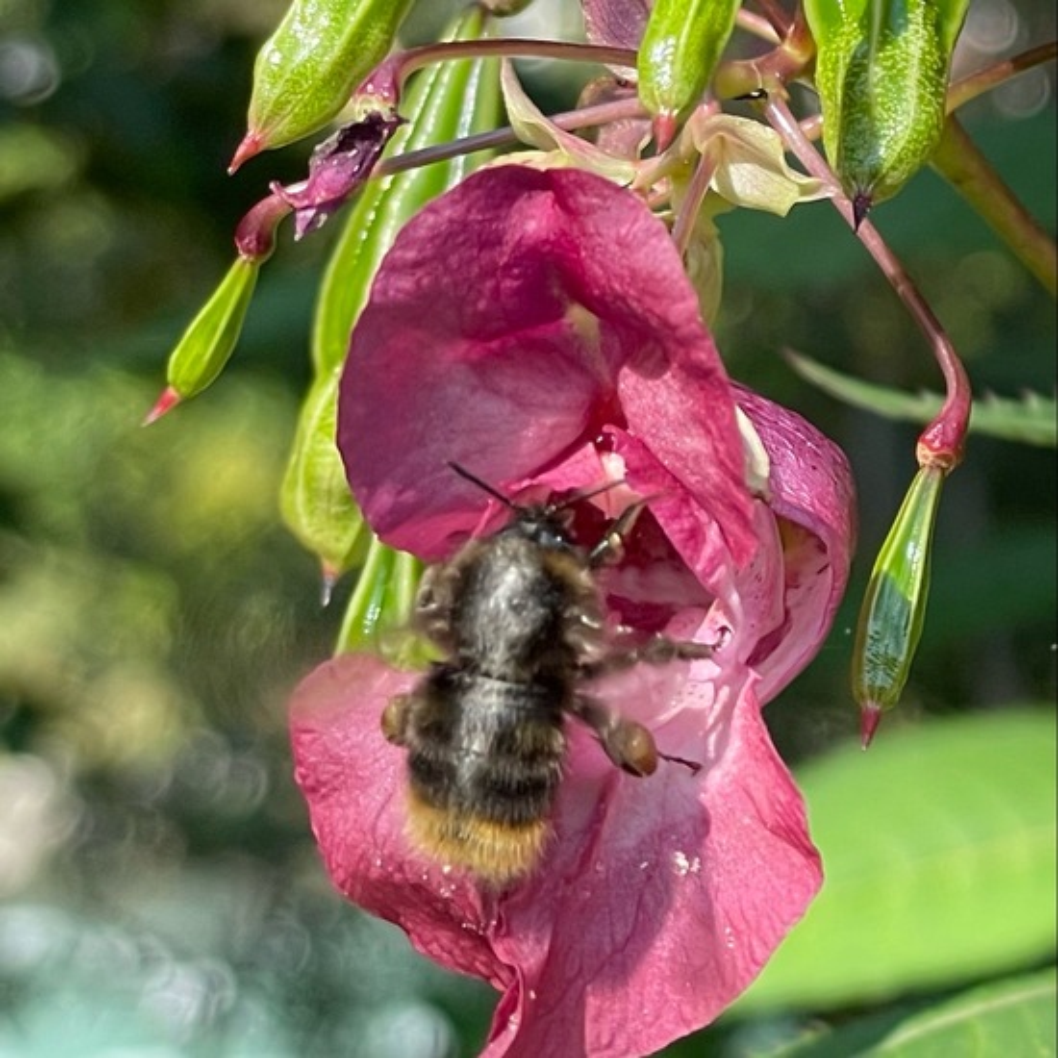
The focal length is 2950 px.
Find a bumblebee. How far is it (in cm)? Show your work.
Position in the image: (514, 689)
Edges: (468, 870), (572, 497)
Apparent span = √((572 − 468)² + (870 − 497)²) = 387 px
True span ≈ 1.6 cm
Depth = focal length × true span / apparent span = 2950 × 1.6 / 387 = 12.2 cm
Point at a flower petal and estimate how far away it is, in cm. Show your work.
Position in the image: (528, 354)
Edges: (343, 393), (701, 324)
Apparent span = √((701 − 343)² + (393 − 324)²) = 365 px
True span ≈ 1.5 cm
Depth = focal length × true span / apparent span = 2950 × 1.5 / 365 = 12.1 cm
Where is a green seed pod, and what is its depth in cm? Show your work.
Position in the image: (895, 603)
Edges: (864, 745), (928, 466)
Apparent span = √((928 − 864)² + (745 − 466)²) = 286 px
True span ≈ 1.1 cm
Depth = focal length × true span / apparent span = 2950 × 1.1 / 286 = 11.3 cm
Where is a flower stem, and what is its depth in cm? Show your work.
Position in the image: (945, 354)
Edges: (776, 97), (960, 458)
Apparent span = √((960 − 776)² + (458 − 97)²) = 405 px
True span ≈ 1.7 cm
Depth = focal length × true span / apparent span = 2950 × 1.7 / 405 = 12.4 cm
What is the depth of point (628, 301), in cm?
11.8
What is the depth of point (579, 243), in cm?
11.8
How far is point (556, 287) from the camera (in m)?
0.123
